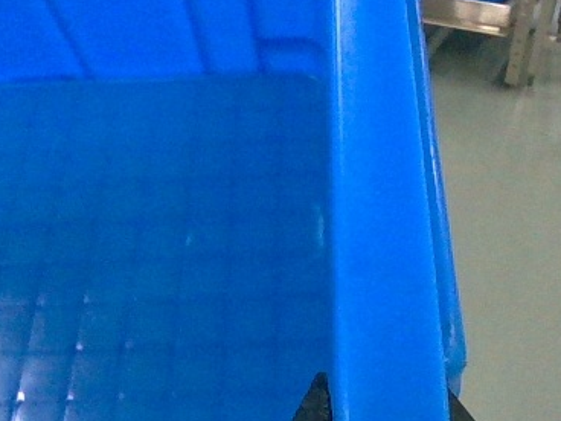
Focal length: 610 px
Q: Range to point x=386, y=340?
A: 8.5 cm
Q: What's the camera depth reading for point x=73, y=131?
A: 30.3 cm
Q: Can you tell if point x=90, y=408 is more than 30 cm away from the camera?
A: no
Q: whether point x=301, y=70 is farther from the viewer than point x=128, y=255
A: yes
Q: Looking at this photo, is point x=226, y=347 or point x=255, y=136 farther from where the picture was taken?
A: point x=255, y=136
